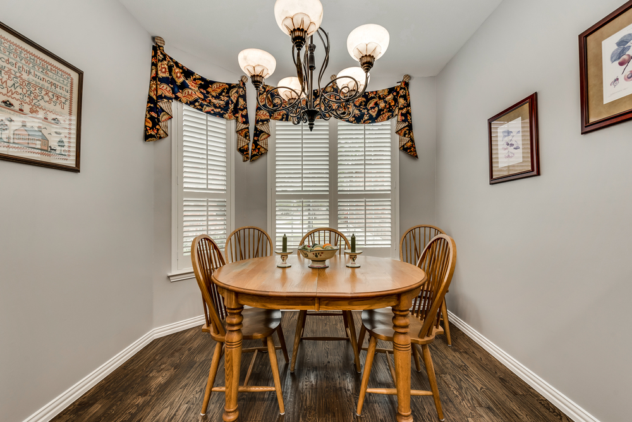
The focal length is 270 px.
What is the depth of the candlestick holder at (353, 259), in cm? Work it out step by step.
Opposite edges: (344, 251), (362, 251)
Real span ≈ 12.0 cm
Span in pixels = 362 − 344 = 18 px
Depth = focal length × real span / span in pixels = 270 × 12.0 / 18 = 180.0 cm
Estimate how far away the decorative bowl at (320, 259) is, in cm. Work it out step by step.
Opposite edges: (298, 249), (338, 249)
Real span ≈ 25.2 cm
Span in pixels = 338 − 298 = 40 px
Depth = focal length × real span / span in pixels = 270 × 25.2 / 40 = 170.1 cm
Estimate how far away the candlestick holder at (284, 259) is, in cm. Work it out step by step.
Opposite edges: (275, 251), (292, 251)
Real span ≈ 11.5 cm
Span in pixels = 292 − 275 = 17 px
Depth = focal length × real span / span in pixels = 270 × 11.5 / 17 = 182.6 cm
